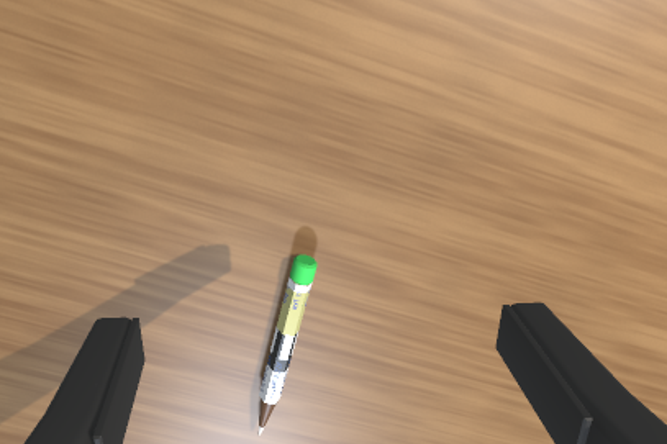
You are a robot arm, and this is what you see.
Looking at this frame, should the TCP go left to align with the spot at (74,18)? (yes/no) Yes.
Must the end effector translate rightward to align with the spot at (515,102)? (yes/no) Yes.
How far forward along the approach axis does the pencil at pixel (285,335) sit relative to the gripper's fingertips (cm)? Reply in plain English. To be level with the pencil at pixel (285,335), the gripper must still advance 8.7cm.
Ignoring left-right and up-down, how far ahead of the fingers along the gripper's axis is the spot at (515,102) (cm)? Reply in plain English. The fingertips would draw even with the spot at (515,102) after a forward move of 9.9cm.
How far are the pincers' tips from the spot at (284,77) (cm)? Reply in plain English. From the end effector fingertips to the spot at (284,77) it is 10.5cm.
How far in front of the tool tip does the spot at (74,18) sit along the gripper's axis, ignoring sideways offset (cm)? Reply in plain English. In the gripper's forward direction, the gap from the tips to the spot at (74,18) measures 9.9cm.
